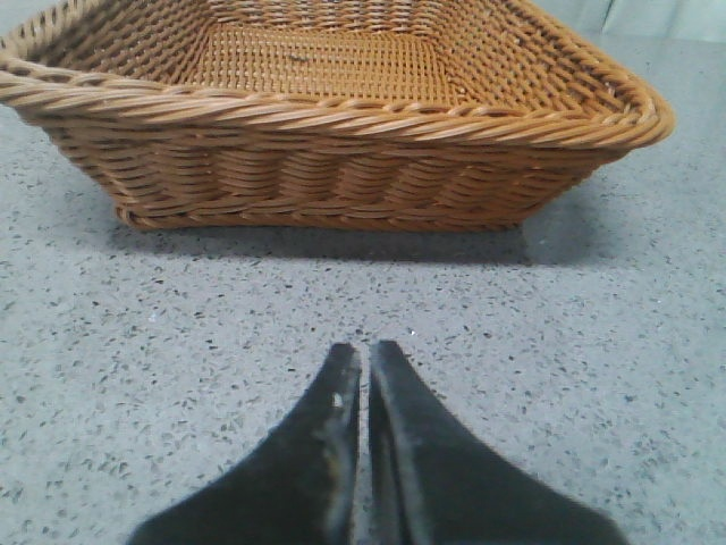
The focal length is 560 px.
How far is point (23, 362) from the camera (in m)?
0.167
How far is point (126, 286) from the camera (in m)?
0.198
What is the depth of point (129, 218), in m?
0.220
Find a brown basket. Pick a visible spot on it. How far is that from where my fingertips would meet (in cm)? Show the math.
Where the fingertips would meet: pixel (361, 409), depth: about 11.6 cm
Brown basket: pixel (330, 159), depth: about 19.0 cm
Ahead = object depth - fingertip depth = 19.0 - 11.6 = 7.4 cm
Right of the fingertips: about -1.1 cm
Down from the fingertips: about -6.4 cm
Distance = sqrt(ahead^2 + right^2 + down^2) = sqrt(7.4^2 + (-1.1)^2 + (-6.4)^2) = 9.8 cm
